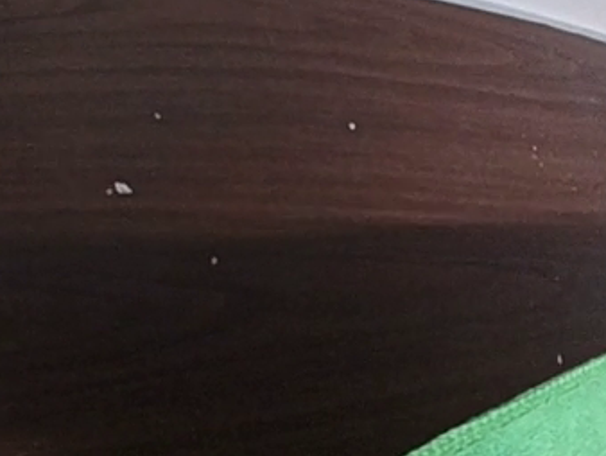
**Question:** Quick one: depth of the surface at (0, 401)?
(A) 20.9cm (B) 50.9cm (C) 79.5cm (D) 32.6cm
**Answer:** A

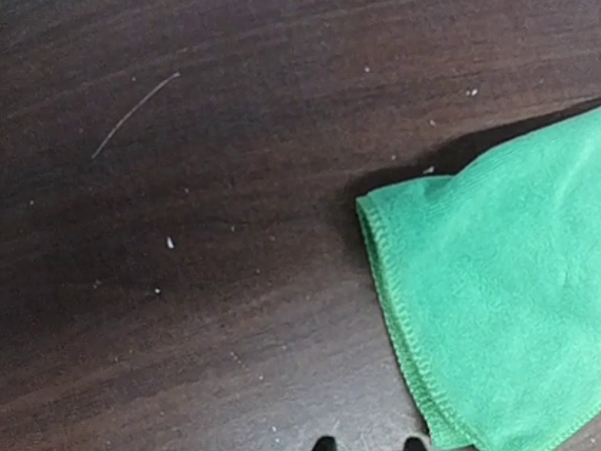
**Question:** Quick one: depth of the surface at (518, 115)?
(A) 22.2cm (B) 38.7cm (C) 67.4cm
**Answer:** A

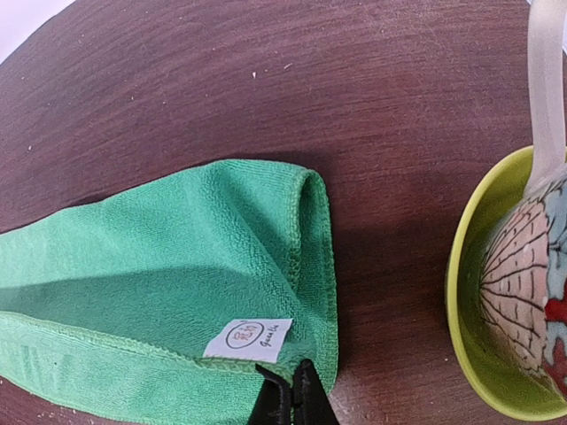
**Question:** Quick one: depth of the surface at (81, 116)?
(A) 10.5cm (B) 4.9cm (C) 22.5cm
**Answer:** C

